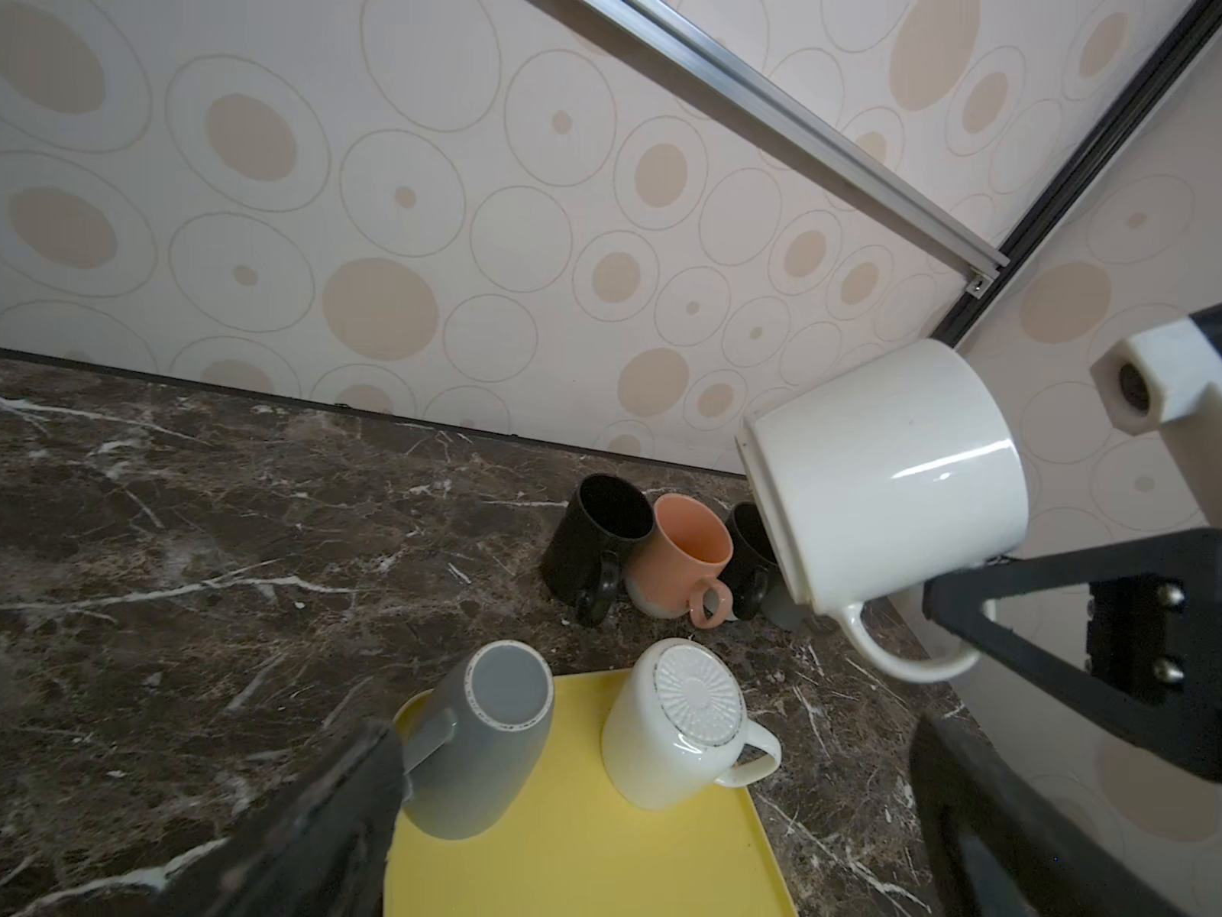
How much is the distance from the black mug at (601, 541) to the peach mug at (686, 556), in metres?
0.082 m
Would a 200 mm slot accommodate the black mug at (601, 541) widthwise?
yep
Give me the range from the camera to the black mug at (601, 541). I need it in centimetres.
44.6 cm
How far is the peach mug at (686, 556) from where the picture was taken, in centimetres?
47.4 cm
